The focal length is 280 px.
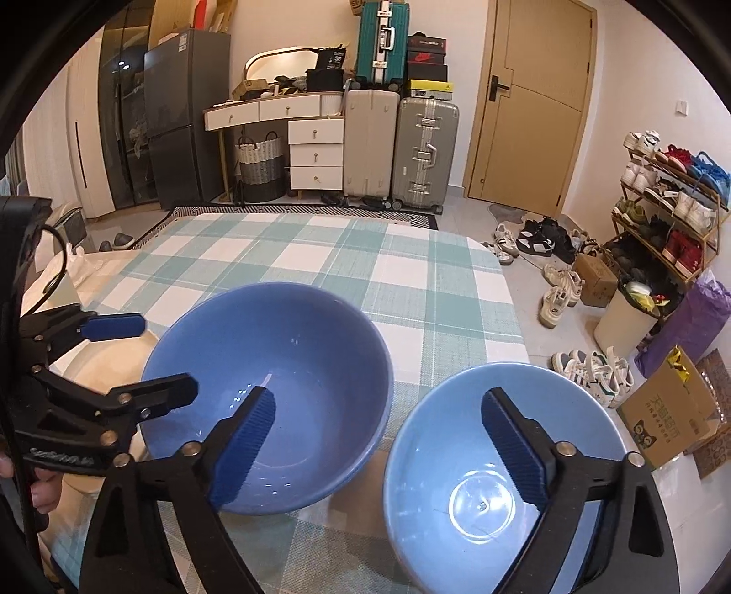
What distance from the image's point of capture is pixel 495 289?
442 millimetres

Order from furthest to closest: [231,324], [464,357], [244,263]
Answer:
[244,263]
[464,357]
[231,324]

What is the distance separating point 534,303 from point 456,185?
1638 mm

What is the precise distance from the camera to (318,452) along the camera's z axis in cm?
20.5

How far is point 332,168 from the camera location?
1.817 metres

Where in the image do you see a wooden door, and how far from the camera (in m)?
(530,101), 1.756 m

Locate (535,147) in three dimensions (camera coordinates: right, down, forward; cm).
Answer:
(154.9, -165.8, 208.7)

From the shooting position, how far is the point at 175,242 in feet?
1.658

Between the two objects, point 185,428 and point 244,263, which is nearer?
point 185,428

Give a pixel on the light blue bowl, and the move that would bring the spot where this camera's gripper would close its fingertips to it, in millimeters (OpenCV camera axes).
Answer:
(497,474), offset (105, 106, 74)

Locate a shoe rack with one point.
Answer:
(671, 205)

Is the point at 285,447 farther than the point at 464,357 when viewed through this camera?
No

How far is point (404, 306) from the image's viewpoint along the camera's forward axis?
1.286ft

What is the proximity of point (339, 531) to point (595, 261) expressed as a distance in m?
1.908

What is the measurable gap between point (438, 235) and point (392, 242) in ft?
0.368

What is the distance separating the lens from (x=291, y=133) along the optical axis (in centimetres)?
160.7

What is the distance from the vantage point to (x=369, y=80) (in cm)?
140.0

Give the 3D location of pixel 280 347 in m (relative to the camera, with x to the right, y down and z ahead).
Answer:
(-0.095, 0.031, 0.257)

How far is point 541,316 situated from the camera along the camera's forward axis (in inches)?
46.98

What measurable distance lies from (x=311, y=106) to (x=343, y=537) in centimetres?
212.2
